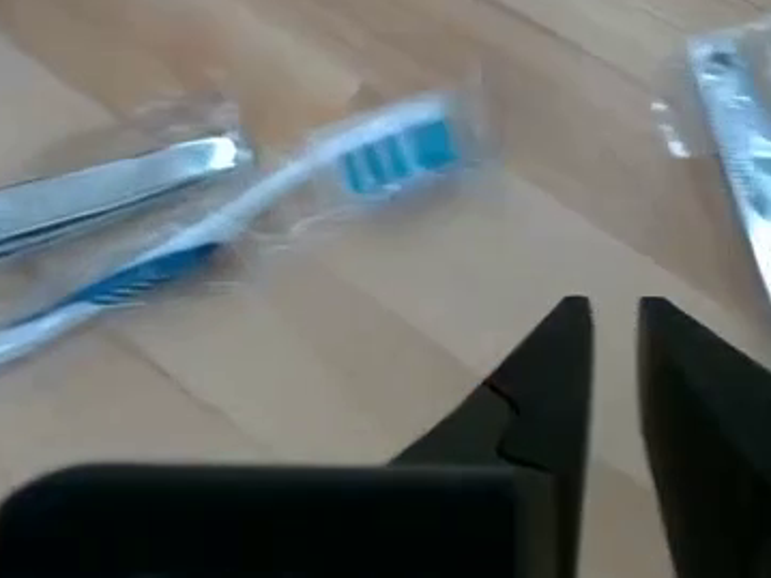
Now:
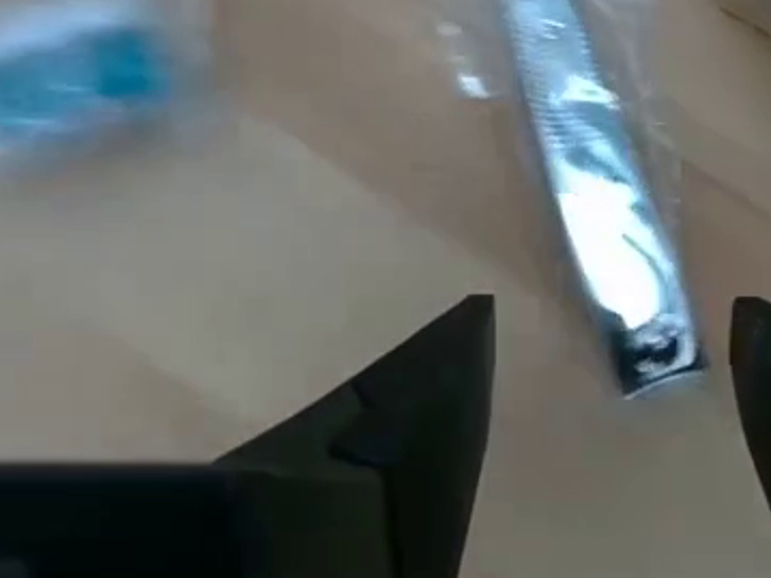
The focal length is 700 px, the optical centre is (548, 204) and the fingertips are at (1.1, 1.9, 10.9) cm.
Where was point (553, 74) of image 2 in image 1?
[739, 136]
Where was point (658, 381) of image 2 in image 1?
out of view
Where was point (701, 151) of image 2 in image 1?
out of view
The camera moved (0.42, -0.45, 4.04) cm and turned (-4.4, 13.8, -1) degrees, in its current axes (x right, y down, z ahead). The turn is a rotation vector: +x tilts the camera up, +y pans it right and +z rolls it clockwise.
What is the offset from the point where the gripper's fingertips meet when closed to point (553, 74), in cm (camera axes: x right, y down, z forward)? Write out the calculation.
Same point in image 1: (739, 136)
Lens distortion: small, but the shift is too small to rely on once the turn is undone
Depth ≈ 11.5 cm
Right of the camera = (x − centre x) × depth ÷ focal length = (553 − 548) × 11.5 ÷ 700 = 0.1 cm
Down from the camera = (y − centre y) × depth ÷ focal length = (74 − 204) × 11.5 ÷ 700 = -2.1 cm
Offset = (right, down, depth) − fingertips = (0.1, -2.1, 11.5) − (1.1, 1.9, 10.9) = (-1.0, -4.0, 0.6) cm
Is that point where the fingertips would close? no
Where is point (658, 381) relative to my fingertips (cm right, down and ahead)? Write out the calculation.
Same point in image 1: out of view, so can't triangulate
Depth ≈ 10.8 cm
Right of the camera = (x − centre x) × depth ÷ focal length = (658 − 548) × 10.8 ÷ 700 = 1.7 cm
Down from the camera = (y − centre y) × depth ÷ focal length = (381 − 204) × 10.8 ÷ 700 = 2.7 cm
Offset = (right, down, depth) − fingertips = (1.7, 2.7, 10.8) − (1.1, 1.9, 10.9) = (0.6, 0.8, -0.1) cm
Is that point where the fingertips would close? yes
